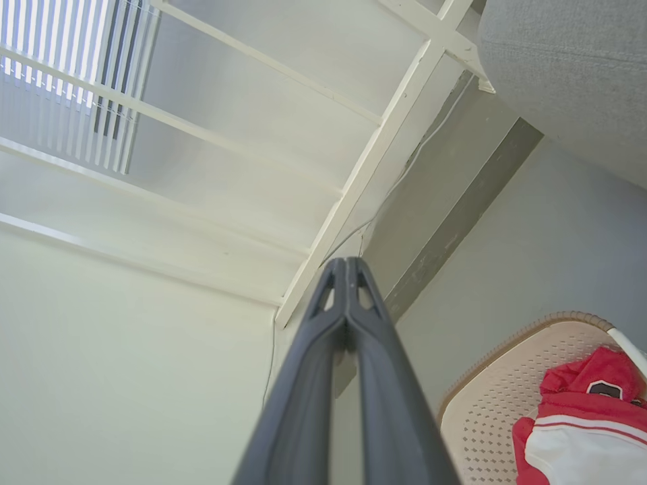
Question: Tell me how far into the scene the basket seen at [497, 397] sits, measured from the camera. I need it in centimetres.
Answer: Depth: 43.1 centimetres.

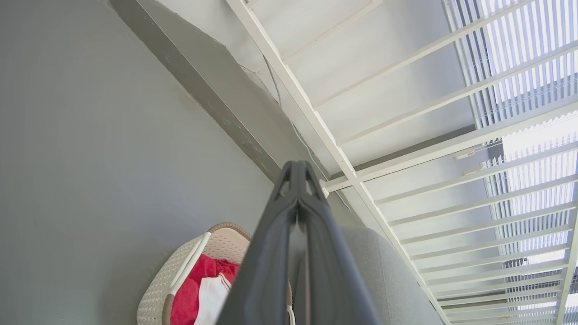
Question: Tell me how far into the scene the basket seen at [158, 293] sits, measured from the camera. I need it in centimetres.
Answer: Depth: 34.0 centimetres.

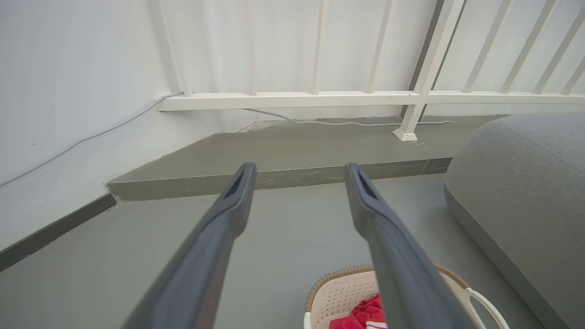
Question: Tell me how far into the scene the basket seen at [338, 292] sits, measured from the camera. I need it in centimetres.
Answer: Depth: 38.2 centimetres.

